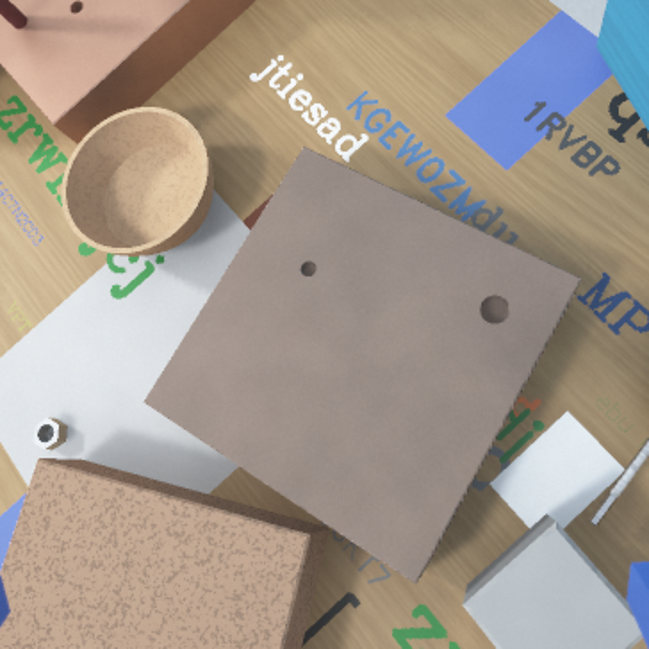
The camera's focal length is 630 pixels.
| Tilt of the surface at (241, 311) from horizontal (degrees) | 0 |
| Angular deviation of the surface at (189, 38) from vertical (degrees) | 0 |
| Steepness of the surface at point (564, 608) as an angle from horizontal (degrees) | 0 |
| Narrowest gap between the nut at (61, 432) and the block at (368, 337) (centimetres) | 4.3 |
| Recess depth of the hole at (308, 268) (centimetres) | 0.3 |
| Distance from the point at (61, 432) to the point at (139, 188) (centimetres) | 9.4 |
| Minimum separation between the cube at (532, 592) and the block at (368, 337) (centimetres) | 1.3 |
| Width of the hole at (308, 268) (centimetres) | 0.5 |
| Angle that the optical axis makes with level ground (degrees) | 71 |
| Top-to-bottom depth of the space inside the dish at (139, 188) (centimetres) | 1.5 |
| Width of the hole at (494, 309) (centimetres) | 0.9 |
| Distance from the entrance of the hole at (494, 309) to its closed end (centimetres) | 0.4 |
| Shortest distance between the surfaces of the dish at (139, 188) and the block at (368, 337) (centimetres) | 2.4 |
